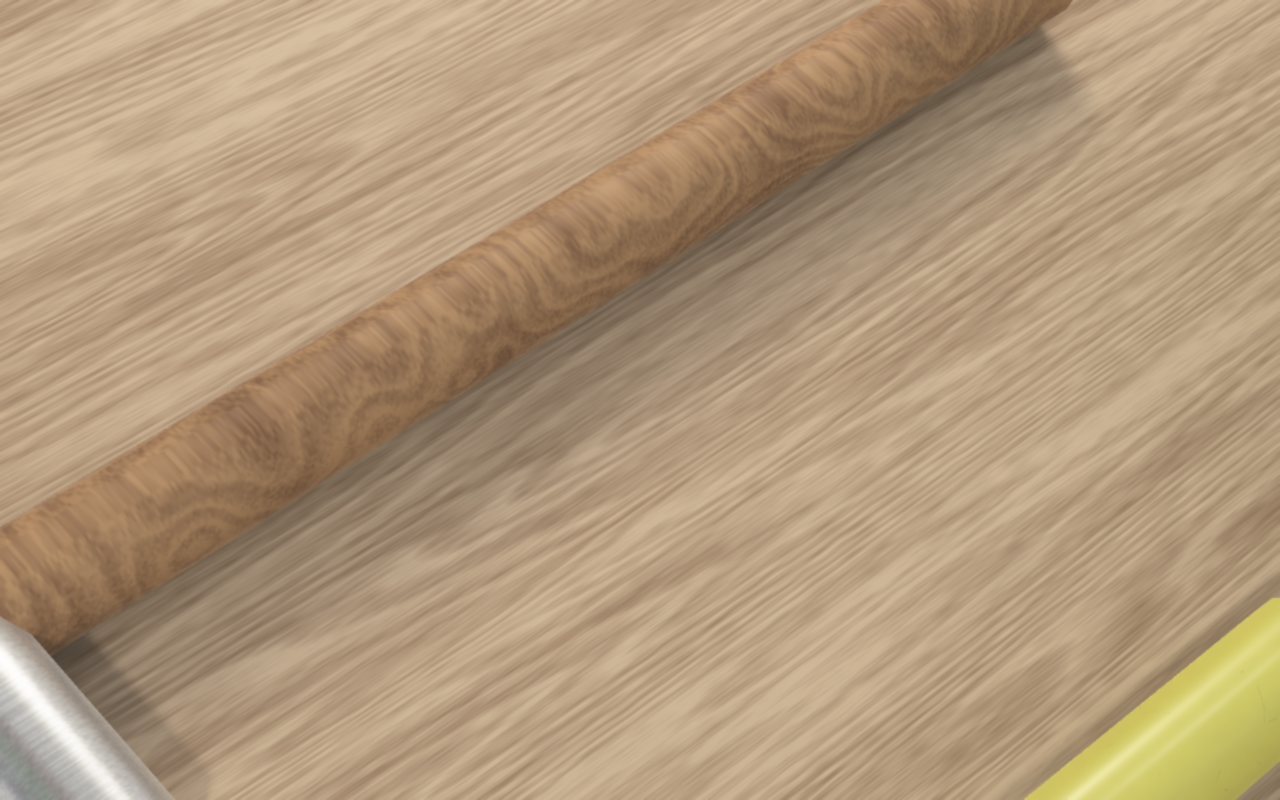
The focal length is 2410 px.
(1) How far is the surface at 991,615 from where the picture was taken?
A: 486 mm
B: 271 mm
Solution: A
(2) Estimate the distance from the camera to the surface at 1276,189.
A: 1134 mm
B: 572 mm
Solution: B
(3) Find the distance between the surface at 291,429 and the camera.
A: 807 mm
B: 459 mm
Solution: B
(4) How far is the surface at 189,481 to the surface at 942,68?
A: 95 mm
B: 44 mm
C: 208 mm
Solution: C
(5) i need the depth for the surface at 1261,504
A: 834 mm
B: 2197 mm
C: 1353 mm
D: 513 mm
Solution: D
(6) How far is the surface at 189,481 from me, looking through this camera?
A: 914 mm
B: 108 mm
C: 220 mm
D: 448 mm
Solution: D
